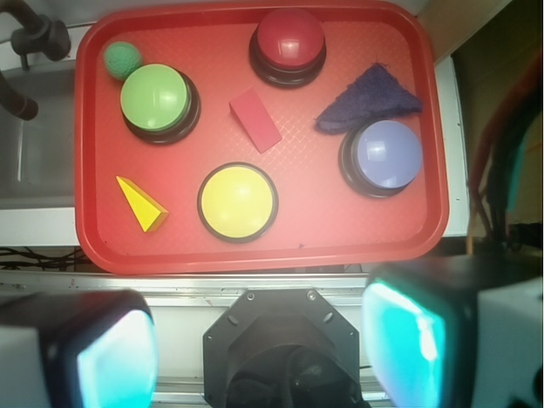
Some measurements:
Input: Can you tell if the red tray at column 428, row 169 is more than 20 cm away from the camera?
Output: Yes
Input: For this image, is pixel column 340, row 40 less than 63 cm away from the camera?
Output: Yes
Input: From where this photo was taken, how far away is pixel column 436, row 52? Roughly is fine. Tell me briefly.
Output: 30 cm or so.
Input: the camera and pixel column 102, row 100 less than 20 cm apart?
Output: No
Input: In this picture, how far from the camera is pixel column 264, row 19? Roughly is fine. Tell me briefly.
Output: Its depth is about 29 cm.
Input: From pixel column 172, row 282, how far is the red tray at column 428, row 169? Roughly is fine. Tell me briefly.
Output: Around 31 cm, point to point.
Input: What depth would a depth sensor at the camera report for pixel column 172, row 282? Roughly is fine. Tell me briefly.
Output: Looks like 29 cm.
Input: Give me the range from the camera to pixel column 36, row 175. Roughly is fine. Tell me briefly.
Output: Approximately 31 cm.
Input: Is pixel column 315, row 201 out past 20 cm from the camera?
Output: Yes
